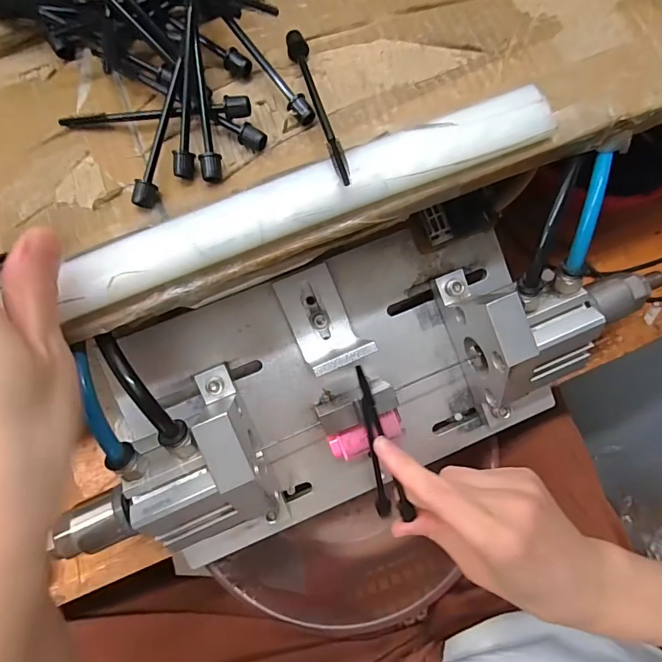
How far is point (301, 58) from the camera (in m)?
0.206
